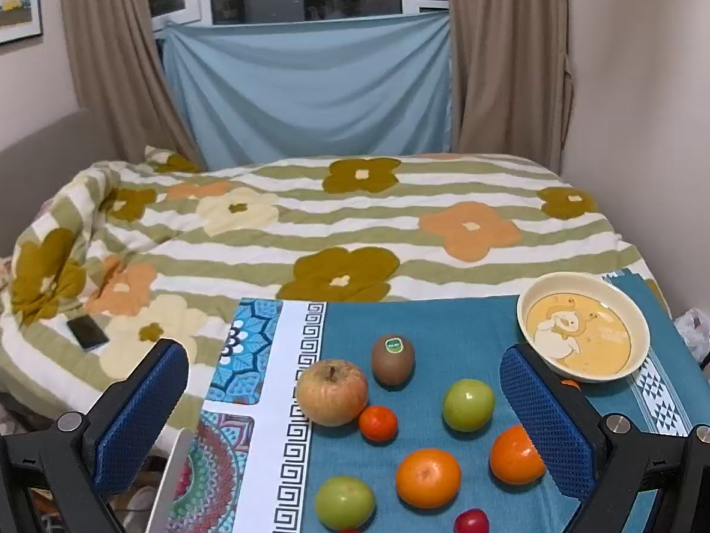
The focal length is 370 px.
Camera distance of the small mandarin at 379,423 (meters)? 0.329 m.
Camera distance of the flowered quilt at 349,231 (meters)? 1.032 m.
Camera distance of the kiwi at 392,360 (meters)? 0.390 m.
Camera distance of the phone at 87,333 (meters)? 0.712 m.
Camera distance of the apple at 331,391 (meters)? 0.330 m.
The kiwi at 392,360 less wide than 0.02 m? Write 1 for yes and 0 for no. 0
